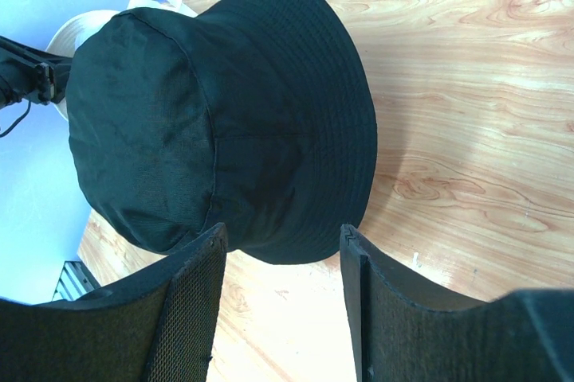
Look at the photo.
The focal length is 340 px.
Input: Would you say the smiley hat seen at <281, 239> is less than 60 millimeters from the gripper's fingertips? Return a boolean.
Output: False
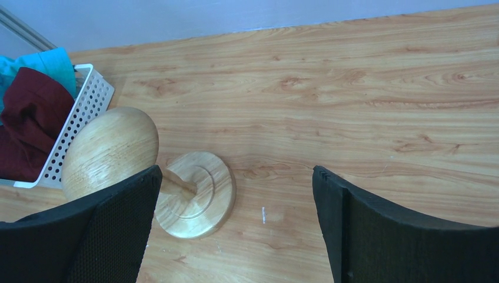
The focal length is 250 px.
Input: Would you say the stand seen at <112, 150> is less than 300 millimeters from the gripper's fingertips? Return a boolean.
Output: True
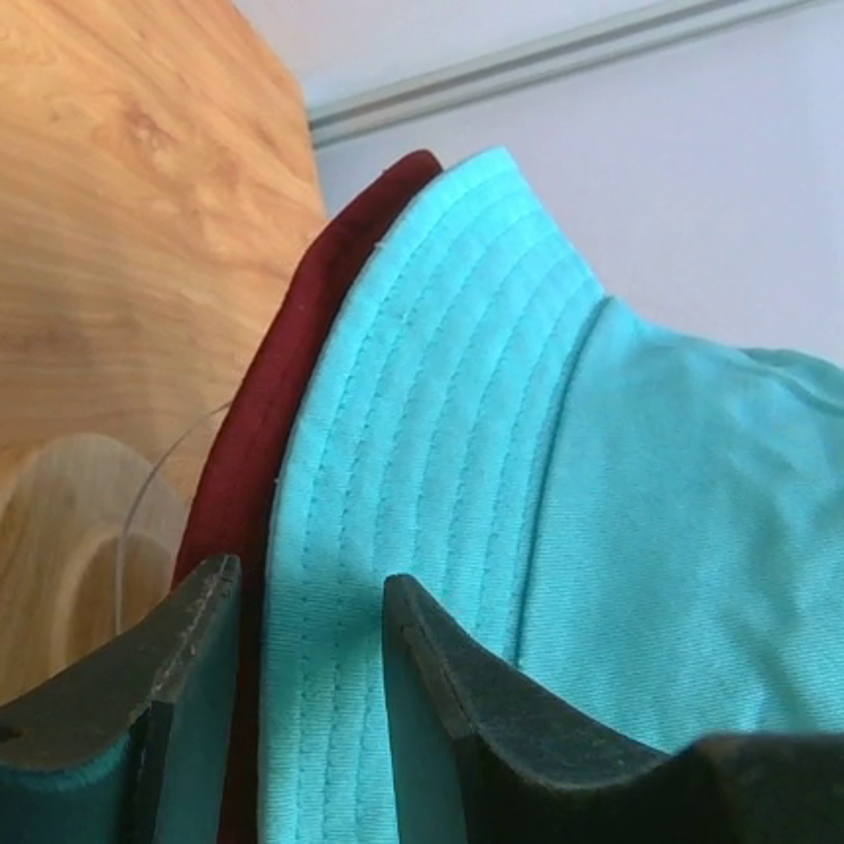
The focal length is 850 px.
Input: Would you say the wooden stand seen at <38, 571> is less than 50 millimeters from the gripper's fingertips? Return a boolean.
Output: False
